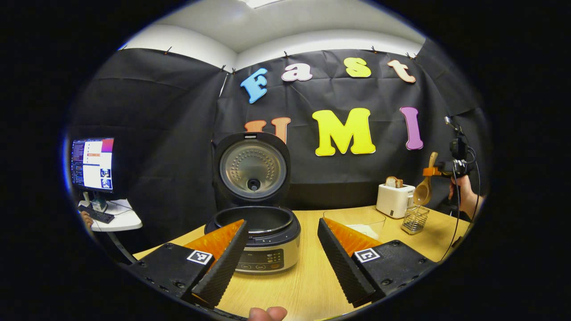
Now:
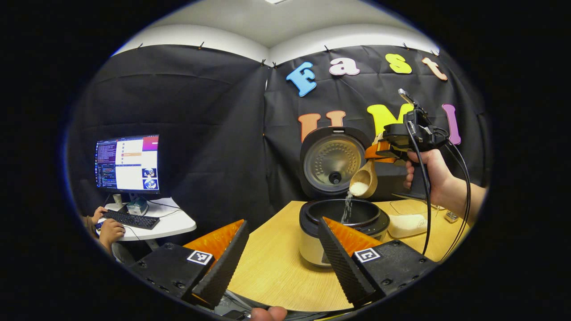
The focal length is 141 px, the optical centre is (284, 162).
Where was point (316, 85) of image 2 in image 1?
[266, 92]
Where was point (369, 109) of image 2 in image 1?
[315, 114]
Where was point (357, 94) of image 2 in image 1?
[305, 100]
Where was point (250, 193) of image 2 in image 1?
[197, 199]
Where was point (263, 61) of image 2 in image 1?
[223, 67]
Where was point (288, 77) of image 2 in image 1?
[242, 84]
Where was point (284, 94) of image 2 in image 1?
[236, 100]
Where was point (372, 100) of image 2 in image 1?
[319, 106]
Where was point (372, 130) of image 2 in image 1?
[316, 137]
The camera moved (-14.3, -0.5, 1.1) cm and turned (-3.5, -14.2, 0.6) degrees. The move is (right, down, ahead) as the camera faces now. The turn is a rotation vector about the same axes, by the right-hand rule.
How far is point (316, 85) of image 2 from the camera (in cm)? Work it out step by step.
Match in image 1: (266, 92)
Lens distortion: too large to triangulate
Depth by eye ≈ 84.9 cm
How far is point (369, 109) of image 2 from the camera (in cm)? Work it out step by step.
Match in image 1: (315, 114)
Lens distortion: too large to triangulate
Depth by eye ≈ 65.5 cm
